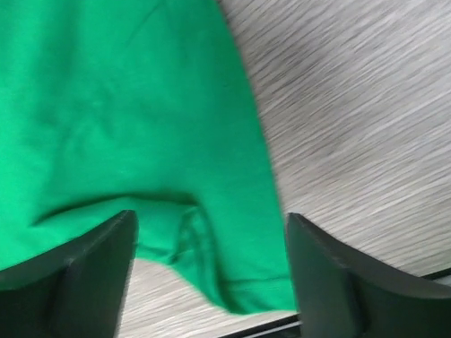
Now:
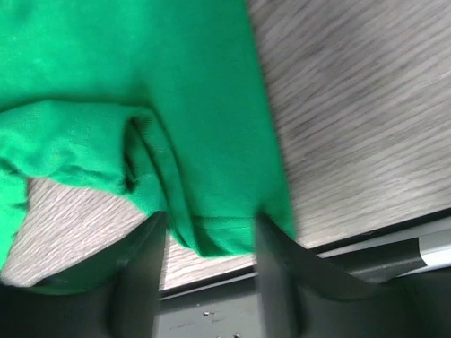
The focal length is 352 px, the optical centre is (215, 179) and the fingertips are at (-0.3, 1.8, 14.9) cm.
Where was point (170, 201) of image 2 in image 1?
[204, 269]
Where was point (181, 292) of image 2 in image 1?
out of view
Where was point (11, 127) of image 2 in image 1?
[94, 214]
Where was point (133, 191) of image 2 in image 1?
[177, 262]
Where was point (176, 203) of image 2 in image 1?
[207, 271]
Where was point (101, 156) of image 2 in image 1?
[162, 238]
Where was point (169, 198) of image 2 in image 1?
[203, 267]
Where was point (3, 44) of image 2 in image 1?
[103, 161]
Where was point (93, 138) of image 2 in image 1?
[157, 225]
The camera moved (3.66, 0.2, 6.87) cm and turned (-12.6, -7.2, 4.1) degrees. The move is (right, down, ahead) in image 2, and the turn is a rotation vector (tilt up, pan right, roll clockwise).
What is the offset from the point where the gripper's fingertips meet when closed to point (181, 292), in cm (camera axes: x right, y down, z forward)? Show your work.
In image 1: out of view, so can't triangulate
Depth: about 21.9 cm
Right of the camera = (x - centre x) * depth / focal length = (181 - 215) * 21.9 / 352 = -2.1 cm
Down from the camera = (y - centre y) * depth / focal length = (292 - 179) * 21.9 / 352 = 7.0 cm
From the fingertips = (right, down, depth) - fingertips = (-2.1, 7.0, 21.9) - (-0.3, 1.8, 14.9) = (-1.8, 5.2, 7.0) cm
Is that point where the fingertips would close? no
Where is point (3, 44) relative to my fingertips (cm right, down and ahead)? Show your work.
In image 1: (103, 161)
Lens distortion: small
Without the rotation = (103, 161) rotated by (12.6, 7.2, -4.1) degrees = (144, 90)
Shift in x = 144 - 3 = 141 px
Pixels from centre = 144 - 215 = -71 px
Depth = (focal length * move right - pixels from centre * move ahead) / shift = (352 * 3.66 - (-71) * 6.87) / 141 = (1288.32 - (-487.77)) / 141 = 1776.09 / 141 = 12.6 cm
Right of the camera = (x - centre x) * depth / focal length = (3 - 215) * 12.6 / 352 = -7.6 cm
Down from the camera = (y - centre y) * depth / focal length = (44 - 179) * 12.6 / 352 = -4.8 cm
From the fingertips = (right, down, depth) - fingertips = (-7.6, -4.8, 12.6) - (-0.3, 1.8, 14.9) = (-7.3, -6.6, -2.3) cm
Is that point where the fingertips would close? no
